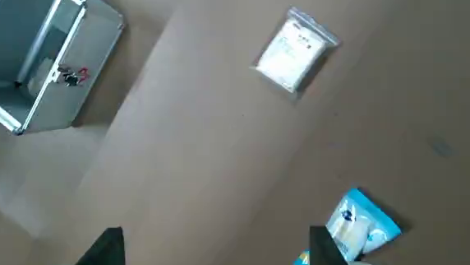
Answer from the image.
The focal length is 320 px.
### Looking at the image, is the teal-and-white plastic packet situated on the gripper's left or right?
Confirmed: right.

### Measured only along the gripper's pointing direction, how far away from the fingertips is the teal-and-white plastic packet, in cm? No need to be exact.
About 34 centimetres.

